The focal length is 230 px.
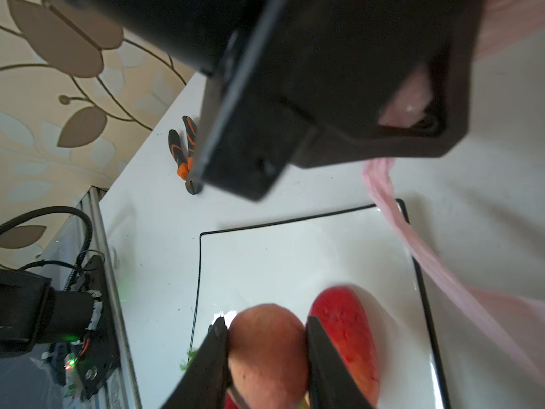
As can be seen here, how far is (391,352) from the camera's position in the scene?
16.3 centimetres

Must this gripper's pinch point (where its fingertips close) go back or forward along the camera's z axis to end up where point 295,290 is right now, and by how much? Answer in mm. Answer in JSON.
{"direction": "forward", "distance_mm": 116}

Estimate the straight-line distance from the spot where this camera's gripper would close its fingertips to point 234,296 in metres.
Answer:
0.159

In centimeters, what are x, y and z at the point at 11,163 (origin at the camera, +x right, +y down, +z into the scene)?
(-53.9, -8.0, 45.2)

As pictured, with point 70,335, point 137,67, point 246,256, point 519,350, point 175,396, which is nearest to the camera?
point 175,396

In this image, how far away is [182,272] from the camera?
303 millimetres

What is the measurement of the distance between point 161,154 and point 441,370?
0.475 m

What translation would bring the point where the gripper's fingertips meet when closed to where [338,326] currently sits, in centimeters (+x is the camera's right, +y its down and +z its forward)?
(4.7, 2.8, 6.1)

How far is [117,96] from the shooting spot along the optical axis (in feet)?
1.652

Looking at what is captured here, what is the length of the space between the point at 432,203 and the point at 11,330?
44.7 centimetres

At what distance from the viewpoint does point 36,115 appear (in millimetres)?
439

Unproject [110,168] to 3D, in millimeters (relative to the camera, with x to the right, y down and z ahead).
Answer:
(-416, -86, 569)

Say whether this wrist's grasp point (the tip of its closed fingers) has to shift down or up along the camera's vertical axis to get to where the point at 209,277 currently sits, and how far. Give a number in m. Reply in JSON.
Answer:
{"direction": "down", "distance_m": 0.033}

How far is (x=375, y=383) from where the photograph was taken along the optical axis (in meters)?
0.144

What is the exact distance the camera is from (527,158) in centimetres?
16.7

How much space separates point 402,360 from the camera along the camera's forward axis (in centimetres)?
16.2

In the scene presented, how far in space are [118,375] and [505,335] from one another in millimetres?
395

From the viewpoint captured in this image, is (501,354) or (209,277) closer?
(501,354)

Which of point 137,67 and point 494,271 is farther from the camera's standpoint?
point 137,67

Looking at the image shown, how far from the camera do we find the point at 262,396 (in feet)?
0.244

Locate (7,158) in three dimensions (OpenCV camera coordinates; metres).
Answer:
(-0.538, -0.087, 0.445)

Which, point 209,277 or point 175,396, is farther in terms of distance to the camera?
point 209,277

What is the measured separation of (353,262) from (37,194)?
68.4 cm

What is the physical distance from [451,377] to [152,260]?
13.91 inches

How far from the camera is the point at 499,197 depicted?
0.168m

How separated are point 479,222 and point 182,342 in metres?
0.303

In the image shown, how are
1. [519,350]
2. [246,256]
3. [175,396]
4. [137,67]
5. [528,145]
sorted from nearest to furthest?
1. [175,396]
2. [519,350]
3. [528,145]
4. [246,256]
5. [137,67]
